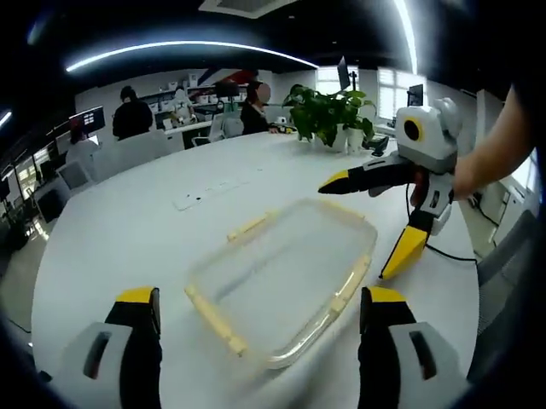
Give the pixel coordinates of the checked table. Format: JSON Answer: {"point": null}
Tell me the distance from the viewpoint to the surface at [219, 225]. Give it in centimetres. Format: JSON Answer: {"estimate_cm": 29.8}
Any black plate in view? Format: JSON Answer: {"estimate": false}
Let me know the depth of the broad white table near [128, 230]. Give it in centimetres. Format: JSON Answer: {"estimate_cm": 28.4}
